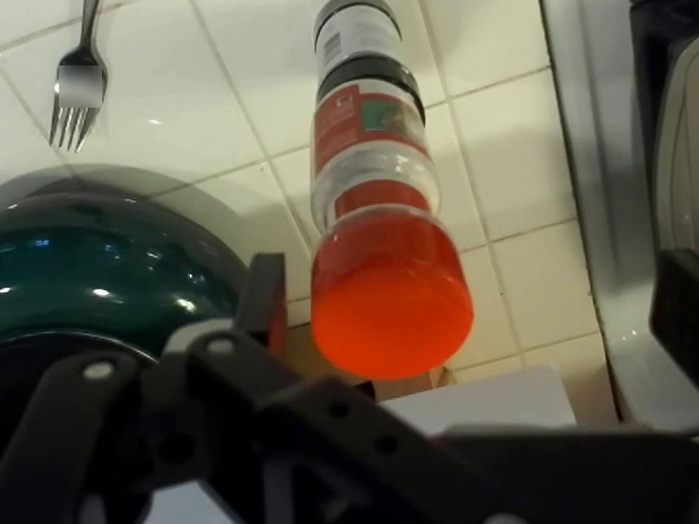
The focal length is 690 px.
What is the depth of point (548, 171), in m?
0.423
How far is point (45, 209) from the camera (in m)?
0.368
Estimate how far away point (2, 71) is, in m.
0.365
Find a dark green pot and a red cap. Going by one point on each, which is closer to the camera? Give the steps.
Dark green pot: at (93, 265), depth ≈ 35.7 cm
Red cap: at (392, 307), depth ≈ 18.5 cm
Compare the depths: 18.5 < 35.7
Closer to the camera: red cap
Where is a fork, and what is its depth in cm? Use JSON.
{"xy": [80, 85], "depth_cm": 36.0}
